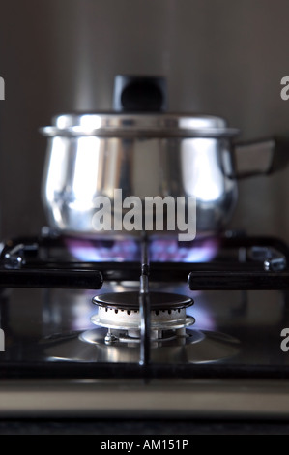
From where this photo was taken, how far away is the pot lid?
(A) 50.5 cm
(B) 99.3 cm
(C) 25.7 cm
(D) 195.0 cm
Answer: B
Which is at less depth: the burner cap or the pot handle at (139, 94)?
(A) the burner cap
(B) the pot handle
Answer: A
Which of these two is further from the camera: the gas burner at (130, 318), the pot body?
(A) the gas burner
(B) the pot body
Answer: B
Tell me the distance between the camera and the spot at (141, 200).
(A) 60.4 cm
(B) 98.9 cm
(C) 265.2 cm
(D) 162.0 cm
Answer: B
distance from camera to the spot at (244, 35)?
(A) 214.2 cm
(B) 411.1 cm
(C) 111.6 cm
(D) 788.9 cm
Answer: C
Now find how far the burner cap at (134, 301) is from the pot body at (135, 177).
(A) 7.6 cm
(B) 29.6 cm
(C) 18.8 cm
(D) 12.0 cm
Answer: C
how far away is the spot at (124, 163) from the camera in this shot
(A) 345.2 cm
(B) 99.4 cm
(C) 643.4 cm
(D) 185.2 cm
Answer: B
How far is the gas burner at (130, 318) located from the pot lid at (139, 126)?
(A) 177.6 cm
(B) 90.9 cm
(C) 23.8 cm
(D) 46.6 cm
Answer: C
